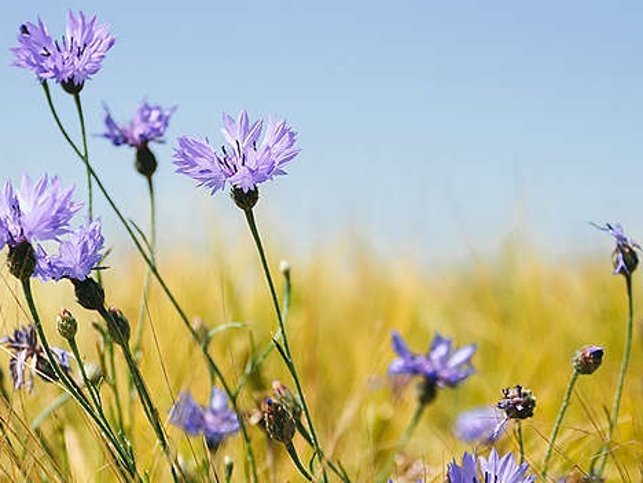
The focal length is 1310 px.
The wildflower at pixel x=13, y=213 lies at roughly 0.39 meters from the camera.
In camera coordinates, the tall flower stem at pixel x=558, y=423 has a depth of 0.43 meters.
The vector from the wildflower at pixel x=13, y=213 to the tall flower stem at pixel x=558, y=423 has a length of 0.19 meters.
